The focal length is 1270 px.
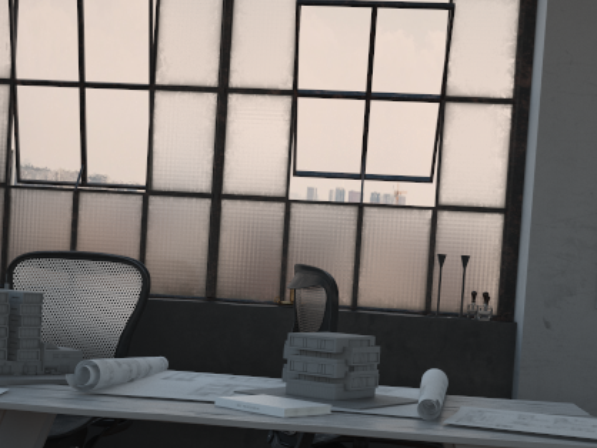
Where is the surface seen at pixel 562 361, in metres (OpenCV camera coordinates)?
(1.02, 0.54, 5.04)

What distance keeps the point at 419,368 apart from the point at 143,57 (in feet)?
5.74

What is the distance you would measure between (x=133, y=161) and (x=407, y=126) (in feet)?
3.92

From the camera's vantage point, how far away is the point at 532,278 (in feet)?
16.6

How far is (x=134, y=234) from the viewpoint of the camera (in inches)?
214

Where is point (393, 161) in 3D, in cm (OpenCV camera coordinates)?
(41, -27, 566)

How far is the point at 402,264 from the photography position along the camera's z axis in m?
5.40

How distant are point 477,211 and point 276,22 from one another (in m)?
1.16

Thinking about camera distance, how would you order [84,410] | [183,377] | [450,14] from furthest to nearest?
[450,14], [183,377], [84,410]

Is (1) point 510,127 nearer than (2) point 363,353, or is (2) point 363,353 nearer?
(2) point 363,353

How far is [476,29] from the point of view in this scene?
542 cm

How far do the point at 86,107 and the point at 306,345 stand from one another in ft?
7.49

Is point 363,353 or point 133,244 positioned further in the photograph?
point 133,244

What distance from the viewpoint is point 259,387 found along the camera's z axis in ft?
12.6

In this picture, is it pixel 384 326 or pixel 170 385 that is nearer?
pixel 170 385

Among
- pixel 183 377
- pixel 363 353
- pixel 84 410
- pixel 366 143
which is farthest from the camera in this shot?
pixel 366 143

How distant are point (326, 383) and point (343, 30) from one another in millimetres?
2052

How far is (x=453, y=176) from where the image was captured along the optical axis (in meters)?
5.40

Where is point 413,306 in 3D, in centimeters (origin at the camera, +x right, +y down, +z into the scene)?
(48, 35, 539)

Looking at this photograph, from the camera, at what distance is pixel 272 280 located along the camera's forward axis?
542 cm

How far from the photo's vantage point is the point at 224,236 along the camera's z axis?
543cm

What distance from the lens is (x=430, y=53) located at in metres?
5.26

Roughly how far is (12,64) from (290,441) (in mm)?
2174
